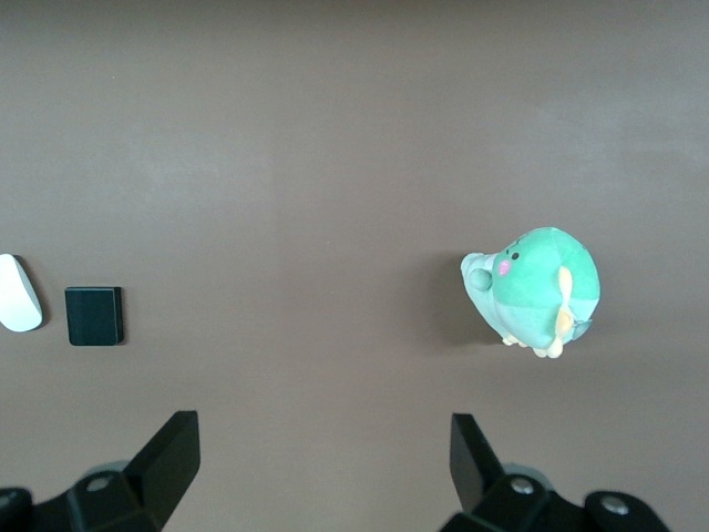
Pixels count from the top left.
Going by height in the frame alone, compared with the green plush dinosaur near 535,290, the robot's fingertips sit lower.
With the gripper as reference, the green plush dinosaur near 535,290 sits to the right.
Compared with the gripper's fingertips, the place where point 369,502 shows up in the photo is lower.
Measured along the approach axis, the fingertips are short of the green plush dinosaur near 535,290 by 0.253m.
